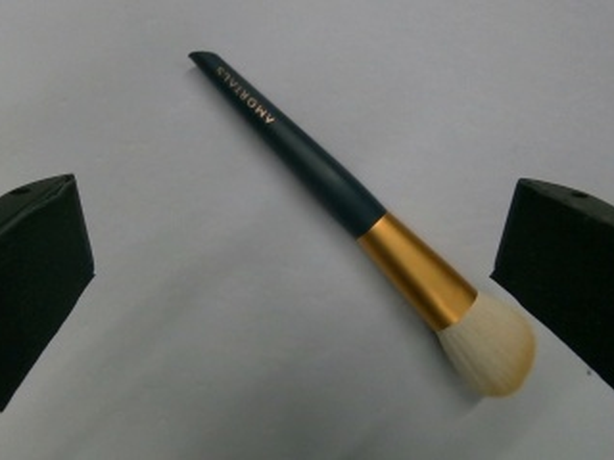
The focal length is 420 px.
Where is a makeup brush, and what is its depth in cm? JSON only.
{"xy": [480, 326], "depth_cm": 15.0}
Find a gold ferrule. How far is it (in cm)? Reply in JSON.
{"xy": [432, 286], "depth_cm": 15.4}
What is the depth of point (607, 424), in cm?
16.6
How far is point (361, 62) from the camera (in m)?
0.177
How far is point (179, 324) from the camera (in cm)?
16.2
